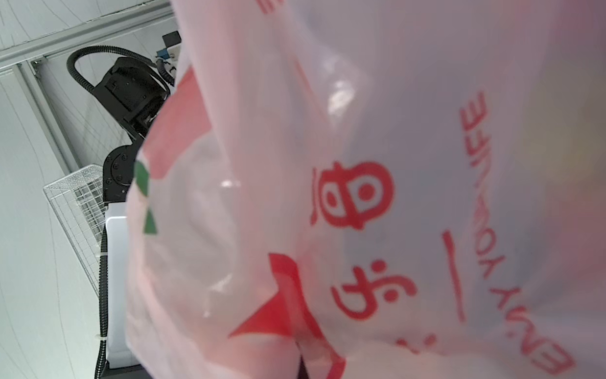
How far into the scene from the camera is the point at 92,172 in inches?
24.68

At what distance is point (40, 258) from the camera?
1.976 feet

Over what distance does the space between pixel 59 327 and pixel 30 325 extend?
50 mm

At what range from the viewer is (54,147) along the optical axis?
60.8cm

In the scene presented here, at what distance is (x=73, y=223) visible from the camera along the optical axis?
2.019 feet

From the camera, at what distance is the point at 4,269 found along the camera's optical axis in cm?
58.2

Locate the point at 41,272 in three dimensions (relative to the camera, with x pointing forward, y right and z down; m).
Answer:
(0.602, -0.505, 0.149)

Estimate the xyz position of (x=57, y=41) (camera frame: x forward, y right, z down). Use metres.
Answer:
(0.601, -0.488, -0.276)

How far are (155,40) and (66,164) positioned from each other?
0.310 metres

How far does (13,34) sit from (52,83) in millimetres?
99

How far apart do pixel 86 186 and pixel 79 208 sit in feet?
0.142

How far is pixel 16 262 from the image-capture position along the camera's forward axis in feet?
1.933

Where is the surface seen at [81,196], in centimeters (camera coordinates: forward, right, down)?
(62.0, -43.9, 1.1)

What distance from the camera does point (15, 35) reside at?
547mm

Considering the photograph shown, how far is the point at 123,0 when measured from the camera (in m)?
0.615

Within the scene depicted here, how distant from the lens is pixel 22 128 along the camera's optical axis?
1.957 ft
